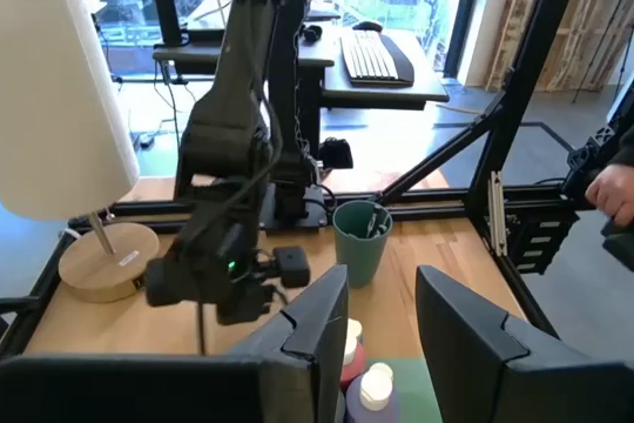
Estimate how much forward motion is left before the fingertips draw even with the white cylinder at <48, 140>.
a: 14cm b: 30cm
b
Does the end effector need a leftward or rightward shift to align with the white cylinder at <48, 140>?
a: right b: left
b
